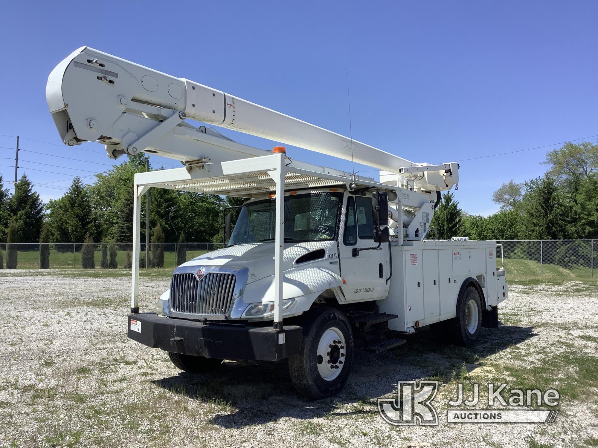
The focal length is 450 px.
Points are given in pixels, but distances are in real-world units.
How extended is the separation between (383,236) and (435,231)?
385cm

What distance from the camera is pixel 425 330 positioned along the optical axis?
1012 cm

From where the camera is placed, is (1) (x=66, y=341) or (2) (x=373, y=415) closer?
(2) (x=373, y=415)

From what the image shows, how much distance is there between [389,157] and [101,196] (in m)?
60.1

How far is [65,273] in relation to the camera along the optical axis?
26797 mm

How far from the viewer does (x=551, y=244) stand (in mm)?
25094

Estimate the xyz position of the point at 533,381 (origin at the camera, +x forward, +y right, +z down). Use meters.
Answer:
(6.07, 3.18, 2.13)

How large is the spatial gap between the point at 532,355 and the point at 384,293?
3037mm

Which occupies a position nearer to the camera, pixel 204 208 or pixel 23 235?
pixel 23 235

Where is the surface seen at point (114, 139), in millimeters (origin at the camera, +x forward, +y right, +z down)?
(4988, -2050, -937)

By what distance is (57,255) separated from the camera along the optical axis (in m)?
31.4

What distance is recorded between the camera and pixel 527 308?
1327 centimetres

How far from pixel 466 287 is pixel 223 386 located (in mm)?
5095

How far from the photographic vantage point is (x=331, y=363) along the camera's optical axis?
550 centimetres

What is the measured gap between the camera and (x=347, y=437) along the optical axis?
170 inches

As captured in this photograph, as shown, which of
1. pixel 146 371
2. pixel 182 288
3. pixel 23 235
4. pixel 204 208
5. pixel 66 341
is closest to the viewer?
pixel 182 288

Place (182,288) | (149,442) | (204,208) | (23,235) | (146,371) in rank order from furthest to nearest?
(204,208), (23,235), (146,371), (182,288), (149,442)

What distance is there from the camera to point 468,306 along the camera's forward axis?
29.4 feet

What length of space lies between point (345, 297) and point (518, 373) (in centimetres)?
290

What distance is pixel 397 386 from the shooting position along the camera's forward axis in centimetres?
596

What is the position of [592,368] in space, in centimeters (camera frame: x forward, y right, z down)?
(668, 438, 216)

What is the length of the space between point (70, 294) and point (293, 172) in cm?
1392
